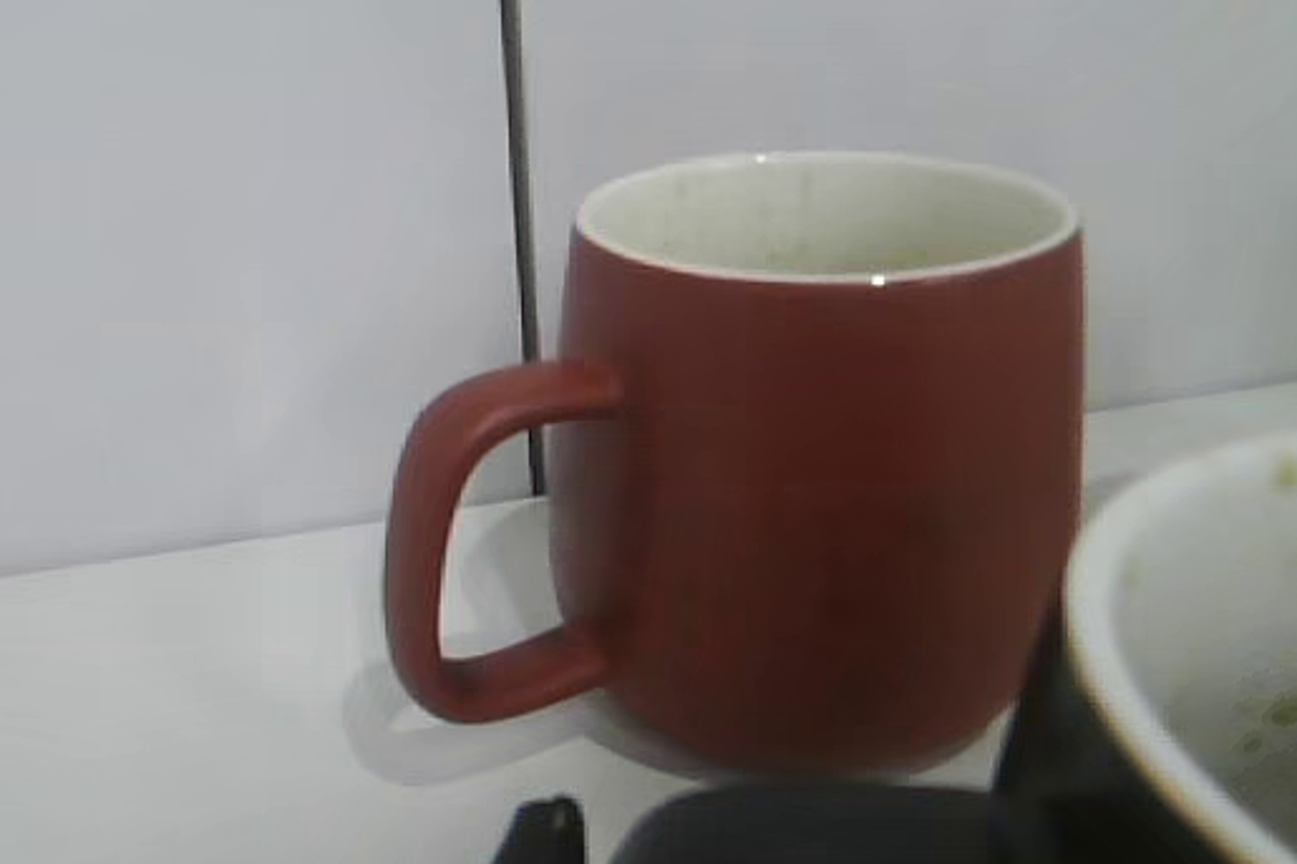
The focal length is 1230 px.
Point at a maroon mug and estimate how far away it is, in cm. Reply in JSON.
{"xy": [824, 454], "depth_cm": 17.3}
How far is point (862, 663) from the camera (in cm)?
18.5
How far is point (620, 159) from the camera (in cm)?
27.2
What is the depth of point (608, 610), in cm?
20.0
